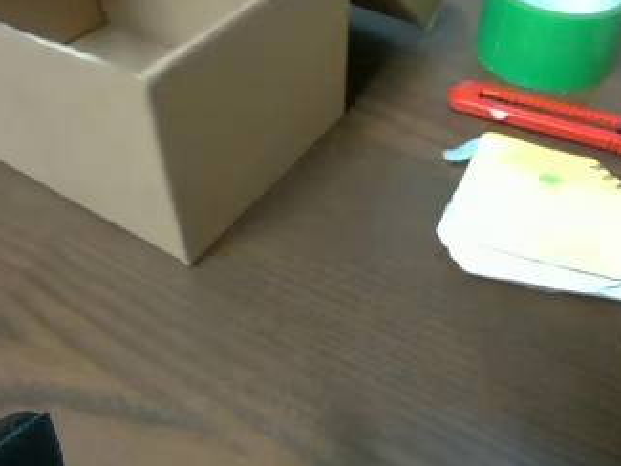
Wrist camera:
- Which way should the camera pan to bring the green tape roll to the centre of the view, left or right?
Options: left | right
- right
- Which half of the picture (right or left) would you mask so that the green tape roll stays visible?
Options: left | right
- left
